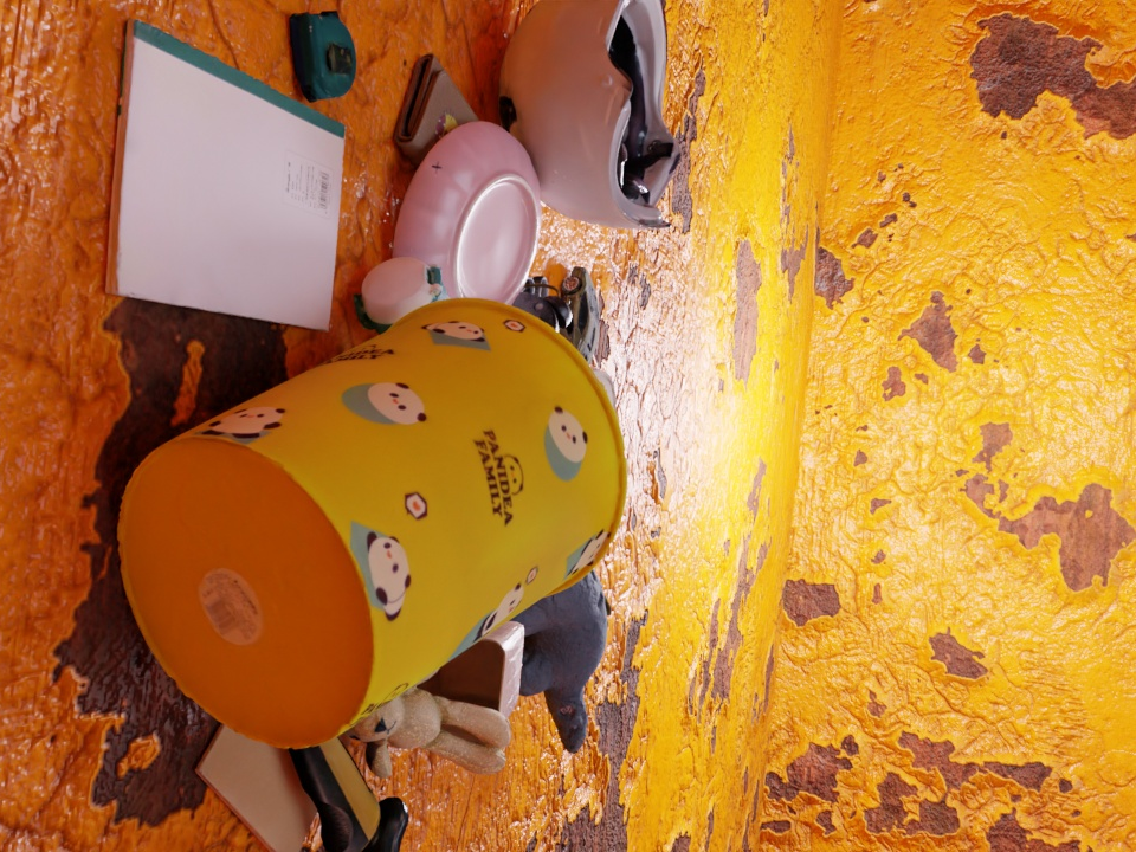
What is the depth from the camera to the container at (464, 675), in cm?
94.6
